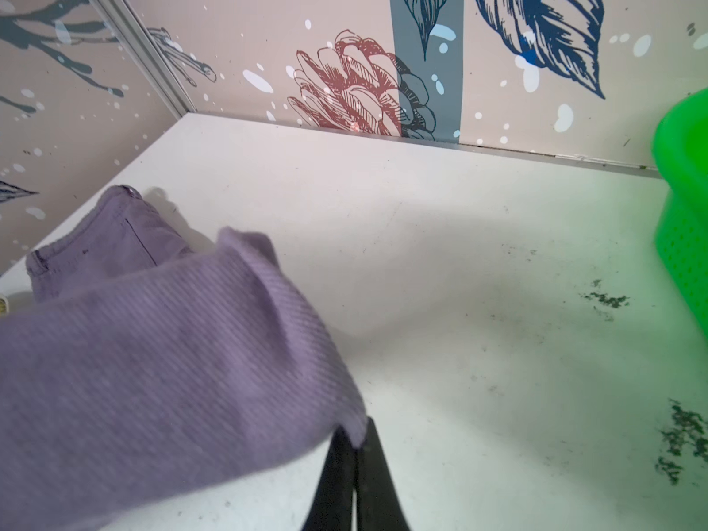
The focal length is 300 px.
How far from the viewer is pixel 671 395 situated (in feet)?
0.648

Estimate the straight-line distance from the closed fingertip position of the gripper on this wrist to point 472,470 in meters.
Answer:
0.156

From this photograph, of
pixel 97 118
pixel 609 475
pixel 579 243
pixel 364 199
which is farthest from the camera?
pixel 97 118

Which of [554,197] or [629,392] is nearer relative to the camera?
[629,392]

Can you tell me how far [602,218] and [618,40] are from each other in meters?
0.147

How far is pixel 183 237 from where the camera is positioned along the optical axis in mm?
420

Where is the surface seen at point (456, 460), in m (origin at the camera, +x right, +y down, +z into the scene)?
(0.072, 0.126, 0.208)

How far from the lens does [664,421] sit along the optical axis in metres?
0.191

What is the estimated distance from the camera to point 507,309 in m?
0.254

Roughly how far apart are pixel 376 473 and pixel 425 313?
0.688ft

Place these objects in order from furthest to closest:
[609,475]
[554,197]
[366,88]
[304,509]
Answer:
[366,88], [554,197], [304,509], [609,475]

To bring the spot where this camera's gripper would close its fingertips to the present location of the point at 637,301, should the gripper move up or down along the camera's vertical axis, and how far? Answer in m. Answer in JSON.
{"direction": "up", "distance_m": 0.024}

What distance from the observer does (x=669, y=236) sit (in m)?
0.221

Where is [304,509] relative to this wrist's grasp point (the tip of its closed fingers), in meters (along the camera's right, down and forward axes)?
(-0.037, 0.114, 0.119)

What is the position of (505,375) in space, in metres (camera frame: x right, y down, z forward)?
(0.116, 0.078, 0.228)

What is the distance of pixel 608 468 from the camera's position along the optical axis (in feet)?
0.611

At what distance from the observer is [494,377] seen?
0.752 ft

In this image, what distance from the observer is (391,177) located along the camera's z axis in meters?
0.377

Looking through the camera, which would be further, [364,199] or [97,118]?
[97,118]

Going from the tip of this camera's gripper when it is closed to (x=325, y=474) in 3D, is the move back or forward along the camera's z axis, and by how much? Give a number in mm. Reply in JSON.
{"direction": "back", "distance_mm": 25}

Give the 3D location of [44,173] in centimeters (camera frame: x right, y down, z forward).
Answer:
(-57.2, -15.8, 54.7)

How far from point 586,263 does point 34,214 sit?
2.800 ft

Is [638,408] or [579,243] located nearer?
[638,408]

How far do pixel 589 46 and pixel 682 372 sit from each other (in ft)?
0.886

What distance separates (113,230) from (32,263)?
11.7cm

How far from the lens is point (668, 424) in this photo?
190 millimetres

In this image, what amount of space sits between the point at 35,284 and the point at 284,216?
1.148 ft
